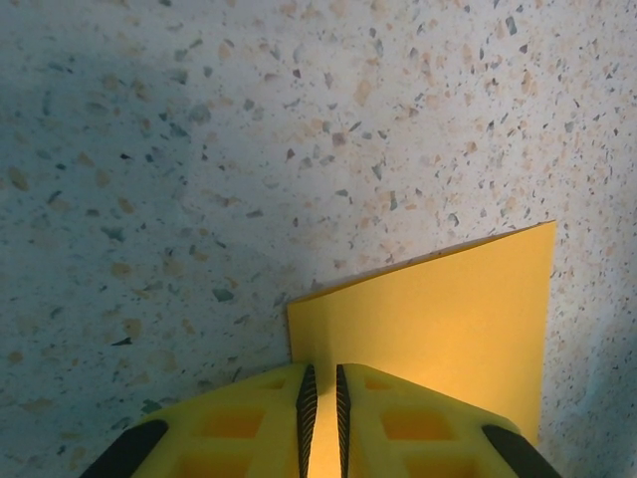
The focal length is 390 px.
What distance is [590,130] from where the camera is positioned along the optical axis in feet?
0.412

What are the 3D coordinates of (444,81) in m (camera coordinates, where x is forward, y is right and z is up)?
(0.093, 0.031, 0.038)

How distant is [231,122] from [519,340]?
11.8cm

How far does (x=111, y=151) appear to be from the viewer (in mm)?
64

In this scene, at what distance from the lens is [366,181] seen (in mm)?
89

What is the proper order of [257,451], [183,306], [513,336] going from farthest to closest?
[513,336]
[183,306]
[257,451]

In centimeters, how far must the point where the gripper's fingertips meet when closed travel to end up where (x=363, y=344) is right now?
1.4

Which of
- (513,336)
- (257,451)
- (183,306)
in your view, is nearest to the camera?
(257,451)

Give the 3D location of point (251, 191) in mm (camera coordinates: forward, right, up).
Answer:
(77, -13, 9)

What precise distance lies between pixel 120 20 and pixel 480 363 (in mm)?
129

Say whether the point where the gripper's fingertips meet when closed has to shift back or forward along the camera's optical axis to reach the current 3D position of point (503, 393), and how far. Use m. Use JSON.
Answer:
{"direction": "forward", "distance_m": 0.041}

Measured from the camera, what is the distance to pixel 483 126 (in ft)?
0.337

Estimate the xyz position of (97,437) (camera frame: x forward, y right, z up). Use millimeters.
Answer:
(73, -42, -38)

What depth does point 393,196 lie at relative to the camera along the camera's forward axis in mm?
94

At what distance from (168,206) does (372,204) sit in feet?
0.148

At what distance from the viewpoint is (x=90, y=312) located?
68 millimetres

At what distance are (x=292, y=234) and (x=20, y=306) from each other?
0.049 m

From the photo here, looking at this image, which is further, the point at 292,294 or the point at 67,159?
the point at 292,294

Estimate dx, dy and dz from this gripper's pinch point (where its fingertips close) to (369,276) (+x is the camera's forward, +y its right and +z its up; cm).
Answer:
(0.2, 1.1, 2.5)

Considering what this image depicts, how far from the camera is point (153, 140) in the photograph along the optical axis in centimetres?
6.7

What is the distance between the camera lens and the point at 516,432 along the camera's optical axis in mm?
60

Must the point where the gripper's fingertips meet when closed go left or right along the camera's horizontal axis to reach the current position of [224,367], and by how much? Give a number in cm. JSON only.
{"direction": "left", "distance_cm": 2.1}

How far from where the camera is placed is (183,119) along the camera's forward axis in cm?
6.9

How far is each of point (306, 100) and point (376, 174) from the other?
2.4 centimetres

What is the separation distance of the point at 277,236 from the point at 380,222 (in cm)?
2.7

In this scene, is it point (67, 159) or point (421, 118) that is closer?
point (67, 159)
